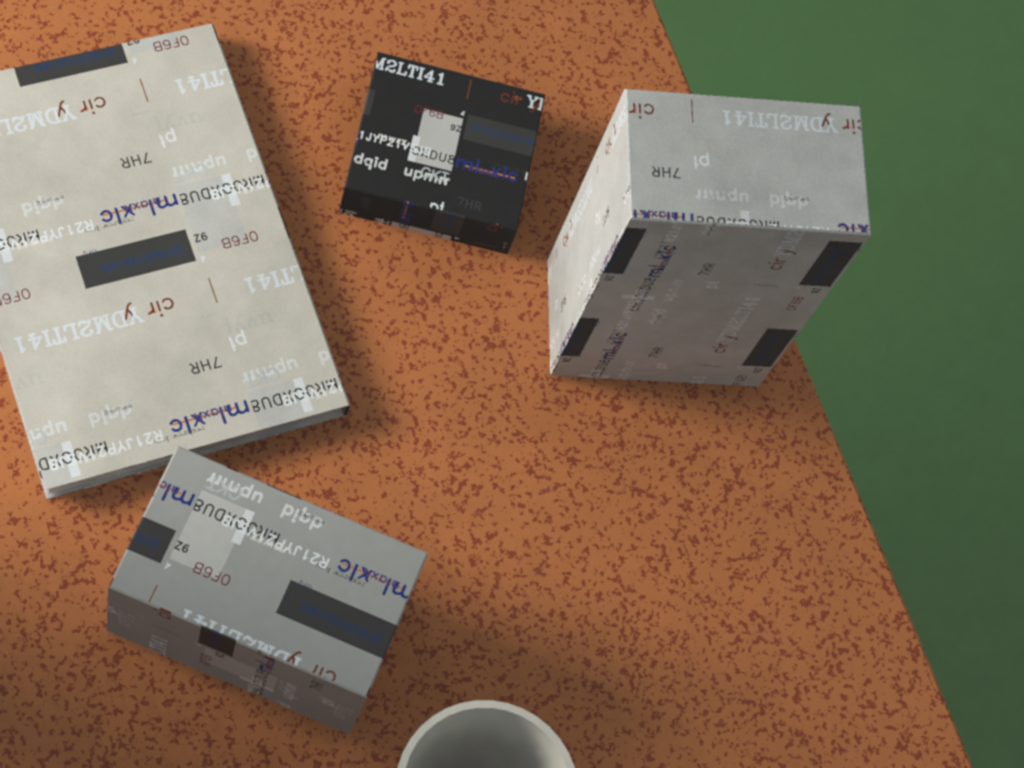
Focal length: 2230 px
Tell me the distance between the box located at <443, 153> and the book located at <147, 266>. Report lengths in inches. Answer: Approximately 6.0 in.
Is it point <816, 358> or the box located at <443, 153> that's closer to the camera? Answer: The box located at <443, 153>.
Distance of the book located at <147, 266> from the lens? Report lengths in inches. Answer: Approximately 40.9 in.
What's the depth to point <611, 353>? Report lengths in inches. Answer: Approximately 41.1 in.
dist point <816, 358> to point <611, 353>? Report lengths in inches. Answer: Approximately 38.7 in.
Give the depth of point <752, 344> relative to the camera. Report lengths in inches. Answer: Approximately 40.9 in.
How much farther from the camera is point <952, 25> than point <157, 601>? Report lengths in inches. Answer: Approximately 48.8 in.
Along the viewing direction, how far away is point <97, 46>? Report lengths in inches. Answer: Approximately 43.0 in.
